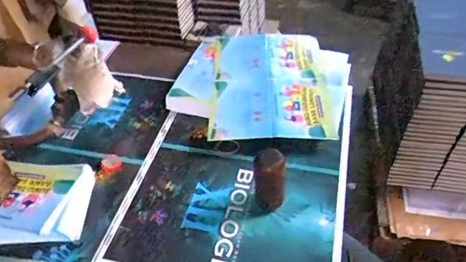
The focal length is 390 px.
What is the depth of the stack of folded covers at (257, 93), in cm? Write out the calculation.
Endpoints: (169, 91), (346, 90)
Real span ≈ 34.4 cm
Span in pixels = √((346 − 169)² + (91 − 90)²) = 177 px
Distance from the camera = focal length × real span / span in pixels = 390 × 34.4 / 177 = 75.8 cm
